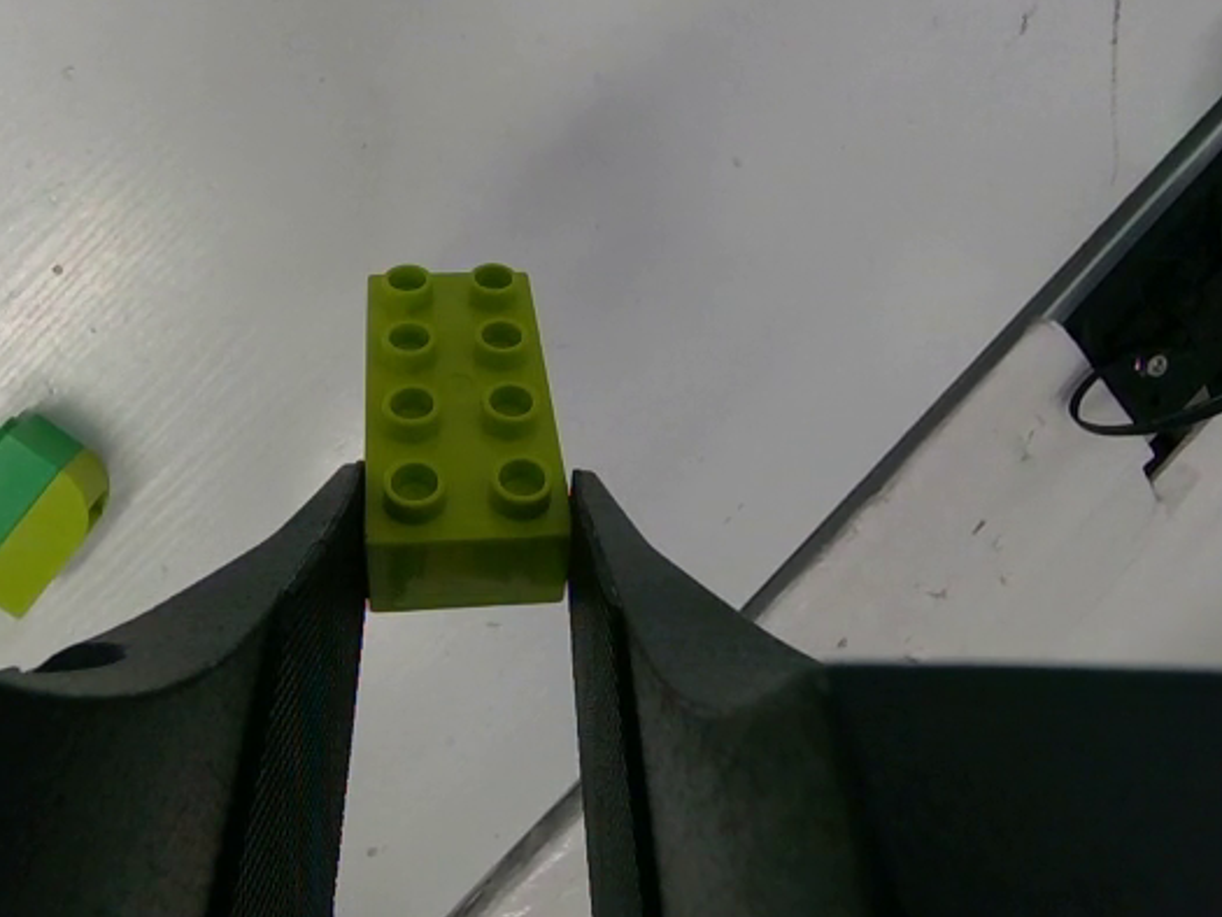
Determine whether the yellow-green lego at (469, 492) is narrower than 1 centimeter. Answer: no
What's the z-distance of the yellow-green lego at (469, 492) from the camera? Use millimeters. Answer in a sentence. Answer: The yellow-green lego at (469, 492) appears at a camera distance of 133 millimeters.
